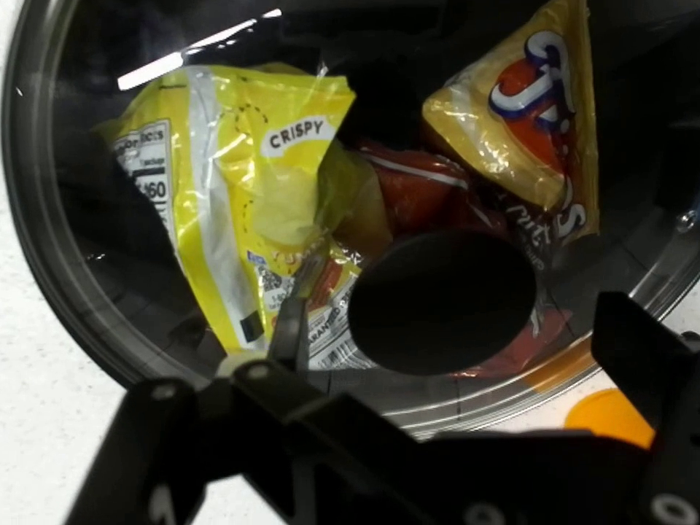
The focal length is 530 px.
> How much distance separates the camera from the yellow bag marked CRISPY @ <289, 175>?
18 centimetres from the camera.
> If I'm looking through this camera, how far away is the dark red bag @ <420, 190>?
Roughly 21 centimetres from the viewpoint.
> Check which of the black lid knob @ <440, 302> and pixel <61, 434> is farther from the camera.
My answer is pixel <61, 434>.
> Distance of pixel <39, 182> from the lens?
That's 19 centimetres.
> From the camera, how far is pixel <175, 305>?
It's about 26 centimetres away.
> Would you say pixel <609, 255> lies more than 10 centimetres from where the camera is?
yes
